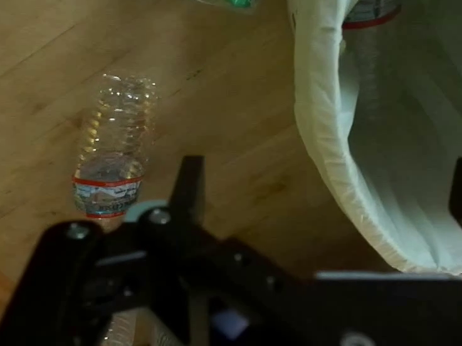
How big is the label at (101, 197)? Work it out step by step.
True span ≈ 6.6 cm
Edge pixels: (74, 197), (136, 198)
Span in pixels = √((136 − 74)² + (198 − 197)²) = 62 px
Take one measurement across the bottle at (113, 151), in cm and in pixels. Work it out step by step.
True span ≈ 7.0 cm
Edge pixels: (80, 145), (147, 158)
Span in pixels = √((147 − 80)² + (158 − 145)²) = 68 px
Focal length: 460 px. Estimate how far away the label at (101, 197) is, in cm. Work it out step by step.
Depth = focal length × true span ÷ span in pixels = 460 × 6.6 ÷ 62 = 49.0 cm
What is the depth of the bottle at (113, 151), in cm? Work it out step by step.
Depth = focal length × true span ÷ span in pixels = 460 × 7.0 ÷ 68 = 47.4 cm
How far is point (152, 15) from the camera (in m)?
0.421
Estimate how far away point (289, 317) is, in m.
0.074
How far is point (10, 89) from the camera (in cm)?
44.1
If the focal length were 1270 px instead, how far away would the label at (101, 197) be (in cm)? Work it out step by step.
Depth = focal length × true span ÷ span in pixels = 1270 × 6.6 ÷ 62 = 135.2 cm
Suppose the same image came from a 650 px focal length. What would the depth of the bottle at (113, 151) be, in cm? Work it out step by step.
Depth = focal length × true span ÷ span in pixels = 650 × 7.0 ÷ 68 = 66.9 cm
